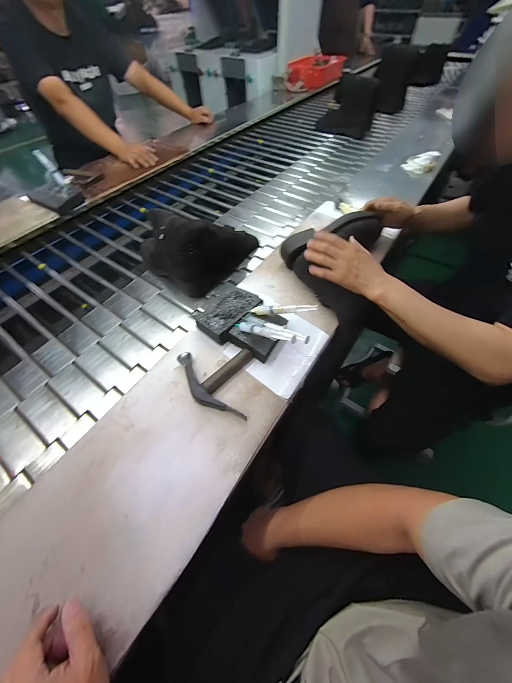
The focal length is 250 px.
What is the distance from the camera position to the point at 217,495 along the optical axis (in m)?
0.377

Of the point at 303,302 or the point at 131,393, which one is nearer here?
the point at 131,393

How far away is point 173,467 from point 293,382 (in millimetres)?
245

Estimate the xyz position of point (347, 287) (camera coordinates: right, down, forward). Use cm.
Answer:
(18.8, -11.2, 52.2)

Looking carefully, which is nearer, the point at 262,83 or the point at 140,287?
the point at 140,287

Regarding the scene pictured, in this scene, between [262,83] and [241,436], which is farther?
[262,83]

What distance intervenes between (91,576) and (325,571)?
358 millimetres

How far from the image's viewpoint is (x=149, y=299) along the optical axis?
67.5 cm

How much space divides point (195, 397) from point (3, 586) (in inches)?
12.97

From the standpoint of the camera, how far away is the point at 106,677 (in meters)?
0.265

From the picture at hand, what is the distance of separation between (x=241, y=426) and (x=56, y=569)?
0.974 ft

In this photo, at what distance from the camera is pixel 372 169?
1.004 m

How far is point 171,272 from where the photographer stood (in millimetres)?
659

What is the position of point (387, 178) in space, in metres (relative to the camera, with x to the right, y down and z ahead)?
(0.509, -0.633, 0.983)

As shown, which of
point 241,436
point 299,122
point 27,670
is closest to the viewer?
point 27,670

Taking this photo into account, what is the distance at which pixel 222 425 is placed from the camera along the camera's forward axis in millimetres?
429

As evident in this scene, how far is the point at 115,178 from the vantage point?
37.36 inches

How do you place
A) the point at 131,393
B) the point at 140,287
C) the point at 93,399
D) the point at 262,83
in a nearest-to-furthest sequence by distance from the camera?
the point at 131,393
the point at 93,399
the point at 140,287
the point at 262,83

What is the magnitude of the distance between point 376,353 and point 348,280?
88.5 centimetres

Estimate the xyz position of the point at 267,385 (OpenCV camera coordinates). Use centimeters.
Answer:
(2.2, 8.2, 46.9)

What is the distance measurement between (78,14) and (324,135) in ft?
3.790

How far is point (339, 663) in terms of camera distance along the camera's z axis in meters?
0.292

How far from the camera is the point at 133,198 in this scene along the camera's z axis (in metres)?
0.978
